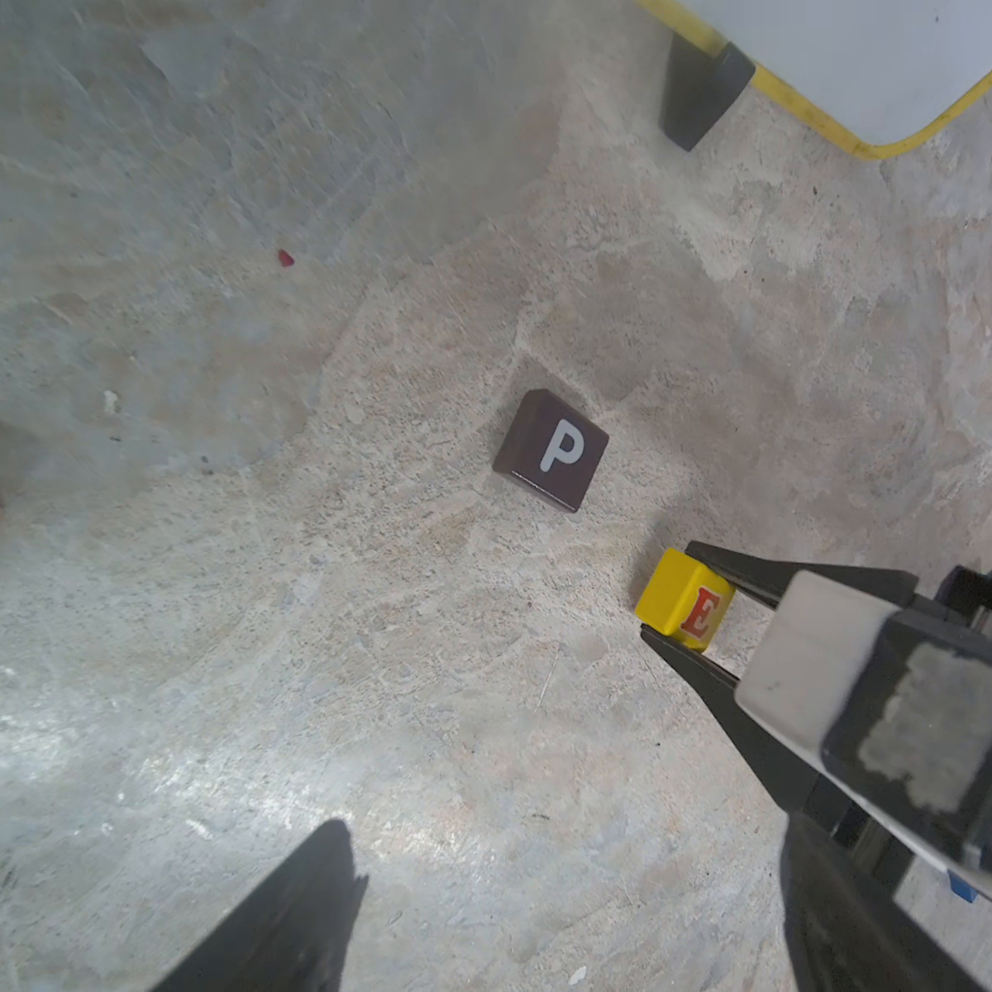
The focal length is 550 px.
Looking at the wrist feed, should the fingers be moved up or down to point at the block @ x=553, y=445?
Answer: Up
Please say distance from gripper finger tip until the cube @ x=685, y=601. Round it. Don't use digits.
Answer: Twelve centimetres
Along the viewing direction, how far away is the block @ x=553, y=445? Round it. Don't use digits.
Answer: Eighteen centimetres
